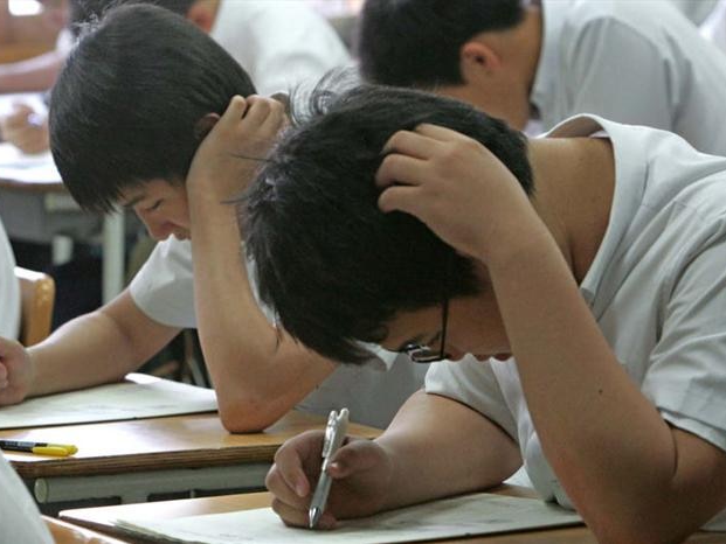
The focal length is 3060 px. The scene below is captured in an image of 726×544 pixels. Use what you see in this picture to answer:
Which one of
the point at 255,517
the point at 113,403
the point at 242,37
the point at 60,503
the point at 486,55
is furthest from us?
the point at 242,37

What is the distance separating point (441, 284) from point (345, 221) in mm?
113

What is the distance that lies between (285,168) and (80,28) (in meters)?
1.79

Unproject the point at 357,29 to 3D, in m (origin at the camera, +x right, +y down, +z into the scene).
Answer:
(-0.01, -0.41, 5.14)

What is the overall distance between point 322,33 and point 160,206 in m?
3.69

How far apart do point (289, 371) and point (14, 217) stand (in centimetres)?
419

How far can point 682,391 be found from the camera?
8.52ft

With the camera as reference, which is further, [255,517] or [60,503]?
[60,503]

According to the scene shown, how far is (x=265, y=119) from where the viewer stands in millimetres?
3978

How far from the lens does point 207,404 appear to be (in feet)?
13.8

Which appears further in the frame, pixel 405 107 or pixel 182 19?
pixel 182 19

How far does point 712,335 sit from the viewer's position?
103 inches

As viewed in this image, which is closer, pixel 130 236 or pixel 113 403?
pixel 113 403

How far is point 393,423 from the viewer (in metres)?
3.37

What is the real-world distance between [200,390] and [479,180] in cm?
193

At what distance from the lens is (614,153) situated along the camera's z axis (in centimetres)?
284

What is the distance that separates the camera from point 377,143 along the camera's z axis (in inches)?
99.5

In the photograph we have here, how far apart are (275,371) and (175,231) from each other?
0.31 m

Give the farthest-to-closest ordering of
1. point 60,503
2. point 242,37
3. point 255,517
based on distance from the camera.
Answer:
1. point 242,37
2. point 60,503
3. point 255,517

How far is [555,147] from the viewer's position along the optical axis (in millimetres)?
2795

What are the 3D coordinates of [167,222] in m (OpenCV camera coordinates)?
(-0.26, -0.07, 4.04)

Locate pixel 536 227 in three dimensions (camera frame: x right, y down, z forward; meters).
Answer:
(0.14, -0.04, 2.54)

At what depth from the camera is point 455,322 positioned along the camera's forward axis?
259cm
